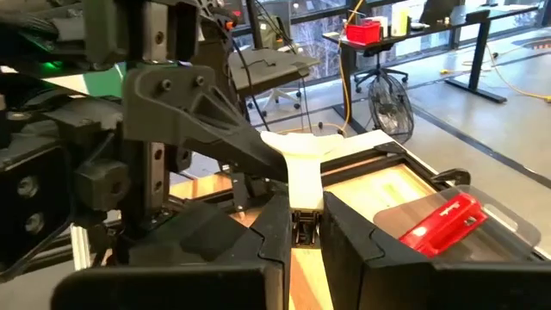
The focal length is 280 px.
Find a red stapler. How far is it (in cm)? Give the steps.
Location: (456, 219)
Edge pixels: (433, 212), (455, 242)
Apparent size = √((455 − 433)² + (242 − 212)²) = 37 px
True size ≈ 6.2 cm
Distance from the camera = focal length × true size ÷ apparent size = 280 × 6.2 ÷ 37 = 46.9 cm
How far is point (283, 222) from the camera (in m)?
0.078
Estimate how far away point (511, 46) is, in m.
3.833
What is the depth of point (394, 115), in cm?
210.0
